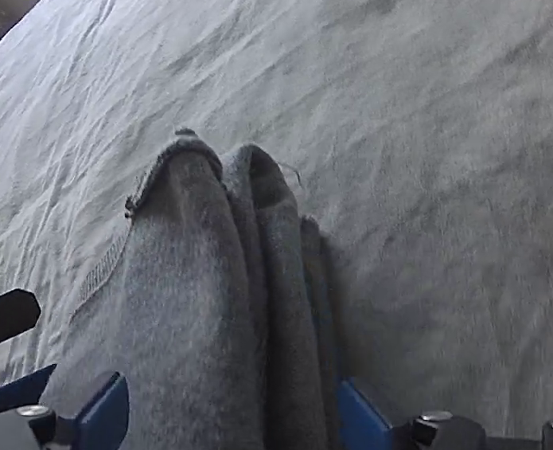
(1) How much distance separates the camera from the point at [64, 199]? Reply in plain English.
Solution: Relative to the camera, the point at [64, 199] sits at a depth of 47.7 cm.
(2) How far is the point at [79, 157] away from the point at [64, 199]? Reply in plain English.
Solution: The straight-line distance between the point at [79, 157] and the point at [64, 199] is 4.9 cm.
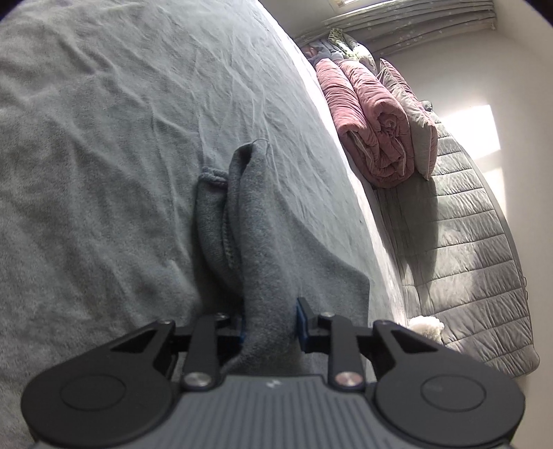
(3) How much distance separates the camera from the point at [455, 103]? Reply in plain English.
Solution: Relative to the camera, the point at [455, 103] sits at a depth of 130.8 cm.
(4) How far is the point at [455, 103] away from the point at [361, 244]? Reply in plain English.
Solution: The straight-line distance between the point at [455, 103] and the point at [361, 244] is 165.3 cm.
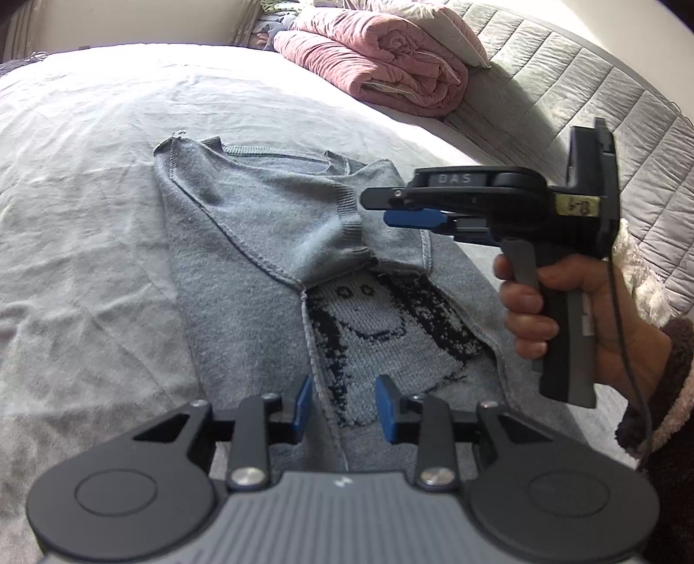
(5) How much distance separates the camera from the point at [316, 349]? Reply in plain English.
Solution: Relative to the camera, the point at [316, 349] sits at a depth of 18.8 cm.
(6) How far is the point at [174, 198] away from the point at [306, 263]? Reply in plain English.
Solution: The straight-line distance between the point at [174, 198] and the point at [306, 263] is 11.8 cm.
